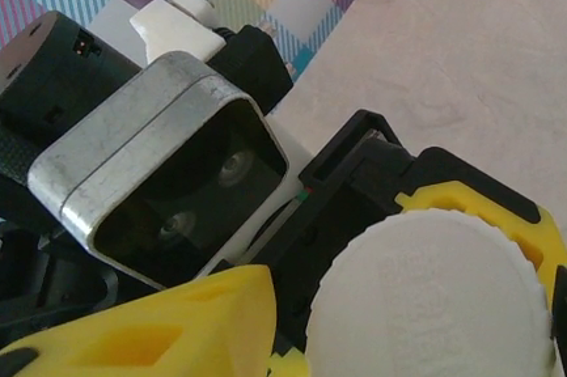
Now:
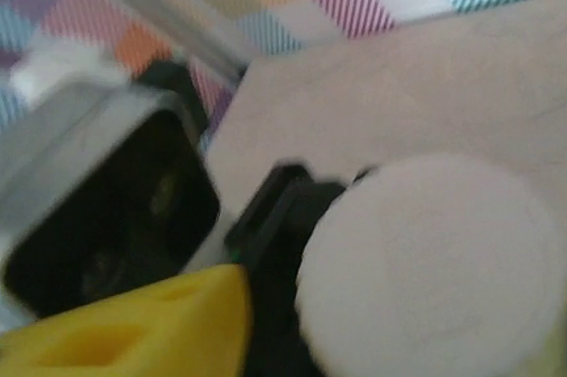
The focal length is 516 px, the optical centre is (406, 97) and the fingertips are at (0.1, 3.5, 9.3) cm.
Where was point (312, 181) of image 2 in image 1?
[386, 137]
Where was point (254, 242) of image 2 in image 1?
[319, 192]
